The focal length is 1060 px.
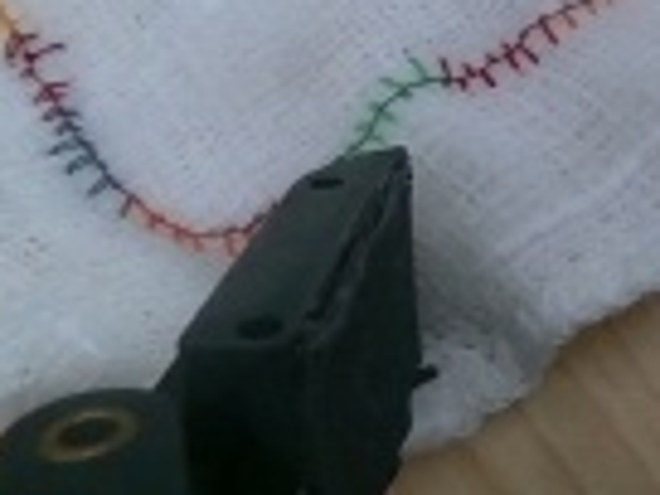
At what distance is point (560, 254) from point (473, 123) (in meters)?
0.015

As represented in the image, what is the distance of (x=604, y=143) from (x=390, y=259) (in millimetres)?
24

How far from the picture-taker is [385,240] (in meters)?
0.084

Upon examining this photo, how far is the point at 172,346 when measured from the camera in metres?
0.095

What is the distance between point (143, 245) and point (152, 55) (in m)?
0.018

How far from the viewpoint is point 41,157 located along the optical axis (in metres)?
0.102

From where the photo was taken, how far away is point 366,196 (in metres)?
0.085

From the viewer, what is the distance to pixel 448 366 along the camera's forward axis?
9.3 cm

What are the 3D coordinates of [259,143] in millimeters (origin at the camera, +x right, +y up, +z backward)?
(-6, 10, -99)

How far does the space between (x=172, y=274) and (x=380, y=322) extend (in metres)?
0.024

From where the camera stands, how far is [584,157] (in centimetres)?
9.4

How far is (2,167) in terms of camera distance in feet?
0.336

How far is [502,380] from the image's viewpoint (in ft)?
0.318

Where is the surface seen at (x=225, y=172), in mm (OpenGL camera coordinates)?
(-9, 7, -99)

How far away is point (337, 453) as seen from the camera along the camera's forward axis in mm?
72

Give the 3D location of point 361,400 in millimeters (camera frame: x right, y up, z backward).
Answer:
(3, -11, -77)
